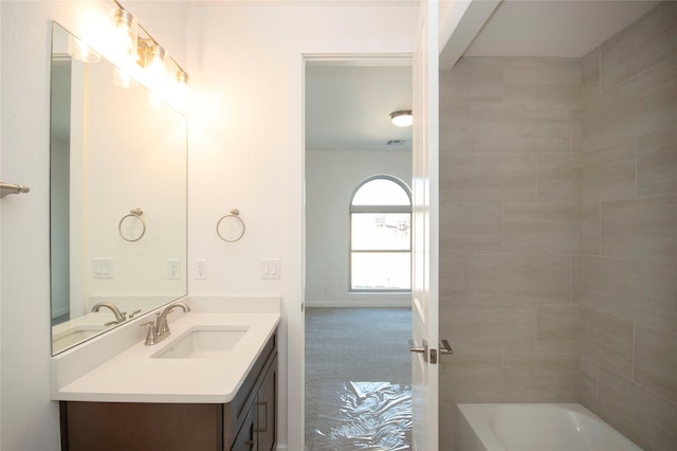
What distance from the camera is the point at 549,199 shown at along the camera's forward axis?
5.99 ft

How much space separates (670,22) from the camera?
4.48 feet

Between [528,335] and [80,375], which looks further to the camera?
[528,335]

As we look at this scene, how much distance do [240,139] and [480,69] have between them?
1.41m

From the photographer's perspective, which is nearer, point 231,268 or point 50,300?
point 50,300

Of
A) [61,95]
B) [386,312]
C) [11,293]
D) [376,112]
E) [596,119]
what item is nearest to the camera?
[11,293]

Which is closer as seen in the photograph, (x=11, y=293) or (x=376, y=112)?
(x=11, y=293)

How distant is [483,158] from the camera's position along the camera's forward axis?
1.84 metres

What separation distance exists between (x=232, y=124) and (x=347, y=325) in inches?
138

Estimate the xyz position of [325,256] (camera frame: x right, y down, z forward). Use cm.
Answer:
(-23, 55, 584)

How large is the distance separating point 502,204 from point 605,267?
57 centimetres

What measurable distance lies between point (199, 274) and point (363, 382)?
179 cm

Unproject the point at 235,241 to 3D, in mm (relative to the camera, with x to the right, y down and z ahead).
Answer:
(-598, 95, 1908)

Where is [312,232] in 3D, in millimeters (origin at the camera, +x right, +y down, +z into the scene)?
(-456, 121, 5793)

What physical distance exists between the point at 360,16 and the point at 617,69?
1.33 meters

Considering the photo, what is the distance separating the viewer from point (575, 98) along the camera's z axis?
1820 millimetres

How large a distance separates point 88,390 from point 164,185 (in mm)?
992

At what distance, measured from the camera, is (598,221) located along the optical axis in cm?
171

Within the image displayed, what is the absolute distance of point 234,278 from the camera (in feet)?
6.27

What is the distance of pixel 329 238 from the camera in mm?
5816

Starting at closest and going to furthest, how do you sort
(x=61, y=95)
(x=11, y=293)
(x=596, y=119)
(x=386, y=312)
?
1. (x=11, y=293)
2. (x=61, y=95)
3. (x=596, y=119)
4. (x=386, y=312)

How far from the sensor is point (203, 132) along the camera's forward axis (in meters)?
1.91

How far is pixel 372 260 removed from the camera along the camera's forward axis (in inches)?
237
